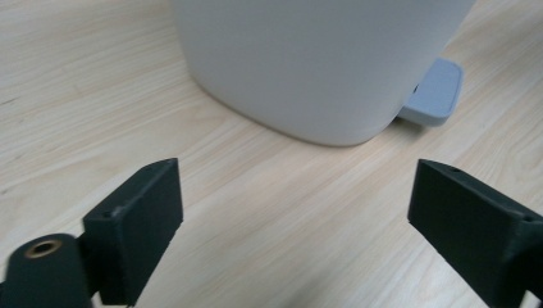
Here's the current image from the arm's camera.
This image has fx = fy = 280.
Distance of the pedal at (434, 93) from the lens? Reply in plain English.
From where the picture was taken, the pedal at (434, 93) is about 19.9 centimeters away.
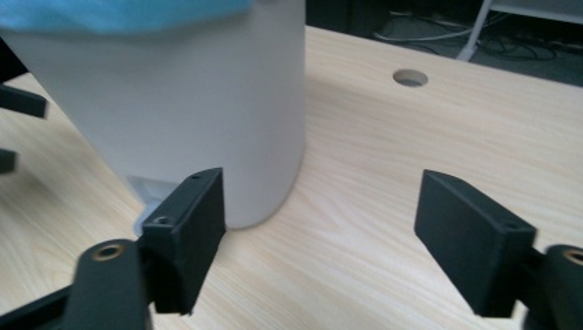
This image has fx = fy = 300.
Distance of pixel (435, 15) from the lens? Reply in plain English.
From where the picture was taken, pixel (435, 15) is about 205.8 centimeters away.
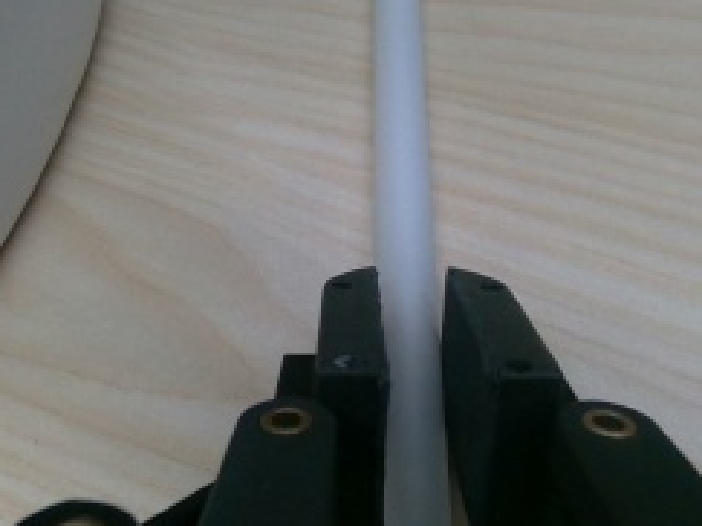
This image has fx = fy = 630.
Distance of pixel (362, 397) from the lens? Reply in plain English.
From where the picture was taken, pixel (362, 397) is about 7.1 centimeters away.
